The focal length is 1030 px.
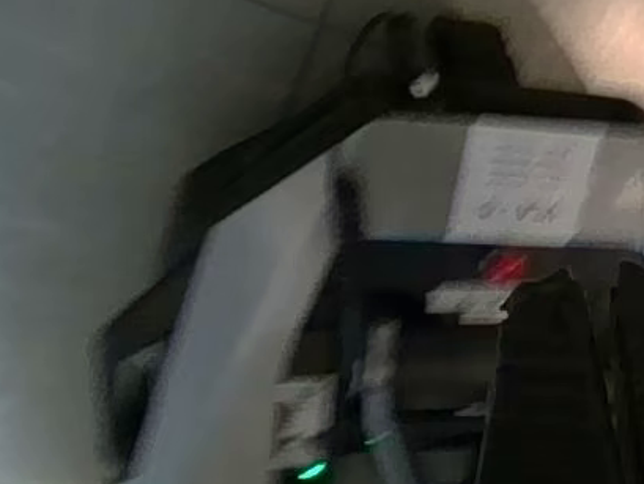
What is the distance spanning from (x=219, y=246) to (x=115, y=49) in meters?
0.222

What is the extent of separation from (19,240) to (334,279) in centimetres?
35.2

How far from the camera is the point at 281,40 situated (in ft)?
2.996

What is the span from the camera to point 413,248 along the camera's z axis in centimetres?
77.7

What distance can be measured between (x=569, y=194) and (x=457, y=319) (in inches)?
5.82

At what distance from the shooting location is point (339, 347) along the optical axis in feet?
2.772

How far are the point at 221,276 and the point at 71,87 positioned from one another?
241mm

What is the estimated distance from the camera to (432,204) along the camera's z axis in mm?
751

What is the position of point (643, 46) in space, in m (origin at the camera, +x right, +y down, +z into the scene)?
(0.298, -0.183, 0.942)

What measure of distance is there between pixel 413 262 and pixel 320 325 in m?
0.098

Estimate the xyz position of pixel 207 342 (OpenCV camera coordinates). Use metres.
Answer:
(-0.086, 0.079, 0.821)

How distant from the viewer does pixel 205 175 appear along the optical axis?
951 mm

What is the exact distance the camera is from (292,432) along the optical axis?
34.33 inches

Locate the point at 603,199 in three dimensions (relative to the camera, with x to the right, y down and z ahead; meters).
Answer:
(0.212, -0.033, 0.760)

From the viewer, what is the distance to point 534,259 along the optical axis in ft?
2.582

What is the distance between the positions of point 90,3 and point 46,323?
33.4 cm

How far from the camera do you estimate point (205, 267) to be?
79.3cm

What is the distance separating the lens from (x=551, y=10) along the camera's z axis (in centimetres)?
91.1
